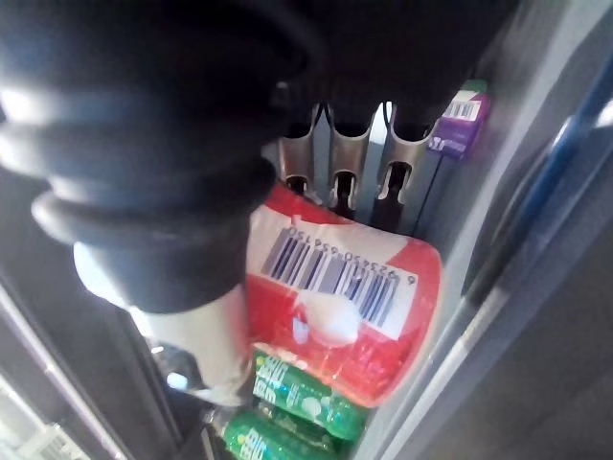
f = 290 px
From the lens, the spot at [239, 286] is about 2.9 in away.
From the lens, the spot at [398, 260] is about 3.5 in away.
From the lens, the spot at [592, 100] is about 3.4 in away.
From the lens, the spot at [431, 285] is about 3.4 in away.
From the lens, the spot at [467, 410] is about 5.8 in away.
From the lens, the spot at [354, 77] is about 2.5 in away.
